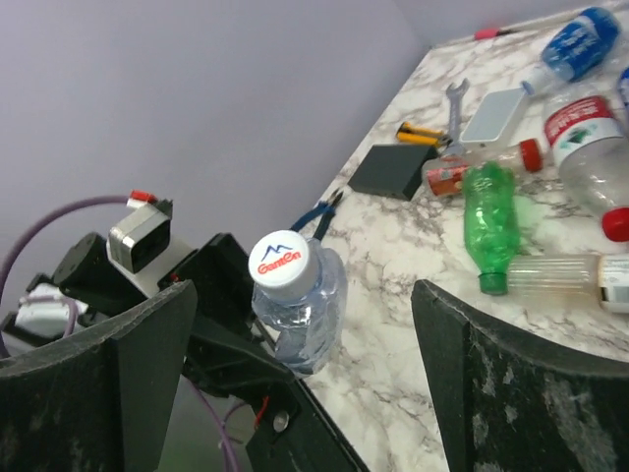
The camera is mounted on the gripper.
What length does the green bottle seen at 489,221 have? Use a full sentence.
The maximum extent of the green bottle seen at 489,221 is roughly 6.3 inches.
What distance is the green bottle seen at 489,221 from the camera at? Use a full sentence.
From where the picture was taken, the green bottle seen at 489,221 is about 17.2 inches away.
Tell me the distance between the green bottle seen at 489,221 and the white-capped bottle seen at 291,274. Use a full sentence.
The white-capped bottle seen at 291,274 lies at a distance from the green bottle seen at 489,221 of about 13.1 inches.
